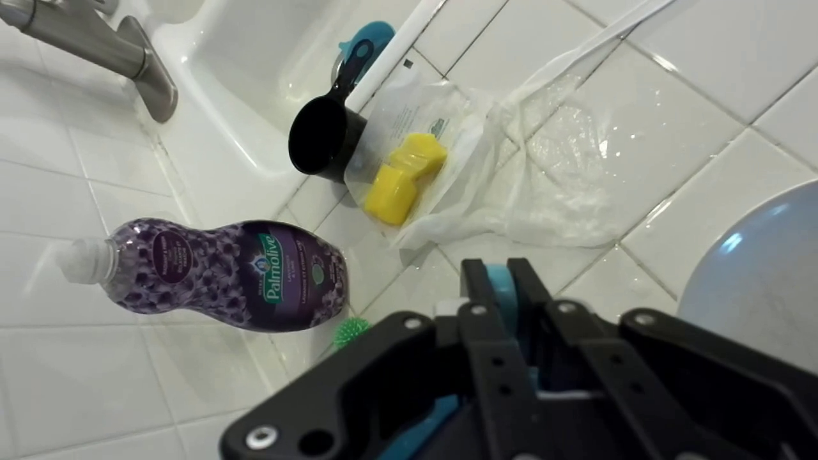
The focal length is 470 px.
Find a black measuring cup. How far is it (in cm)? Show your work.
Pixel: (328, 126)
Endpoints: (309, 173), (362, 39)
Apparent size = sqrt((362 - 309)**2 + (173 - 39)**2) = 144 px
Physical size ~ 13.5 cm
Depth = focal length * physical size / apparent size = 470 * 13.5 / 144 = 44.1 cm
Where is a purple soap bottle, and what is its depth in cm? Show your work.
Pixel: (251, 272)
Endpoints: (57, 260), (348, 282)
Apparent size = sqrt((348 - 57)**2 + (282 - 260)**2) = 292 px
Physical size ~ 24.0 cm
Depth = focal length * physical size / apparent size = 470 * 24.0 / 292 = 38.6 cm
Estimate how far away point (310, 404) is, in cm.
9.2
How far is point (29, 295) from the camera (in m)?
0.406
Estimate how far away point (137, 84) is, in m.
0.750
